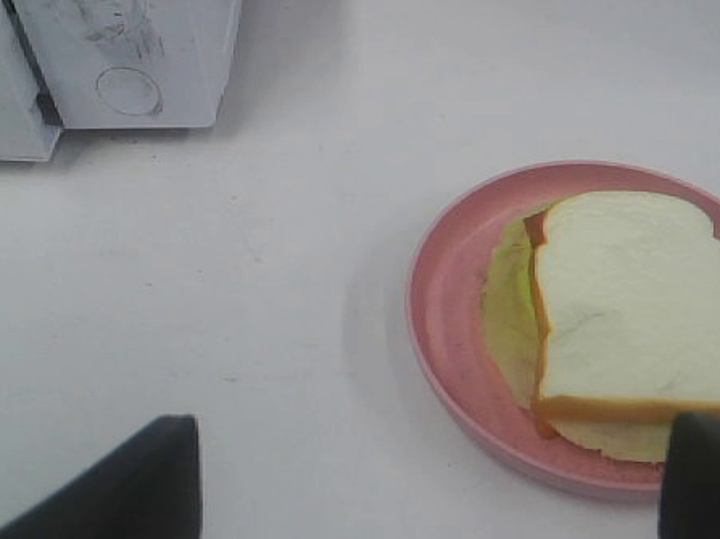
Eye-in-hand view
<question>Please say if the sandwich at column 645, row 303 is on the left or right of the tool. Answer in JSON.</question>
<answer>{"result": "right"}</answer>
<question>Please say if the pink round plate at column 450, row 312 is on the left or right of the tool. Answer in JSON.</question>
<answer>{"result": "right"}</answer>
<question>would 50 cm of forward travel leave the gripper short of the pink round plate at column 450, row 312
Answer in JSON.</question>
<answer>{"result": false}</answer>
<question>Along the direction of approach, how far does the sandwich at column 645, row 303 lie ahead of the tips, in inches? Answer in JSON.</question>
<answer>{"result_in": 9.9}</answer>
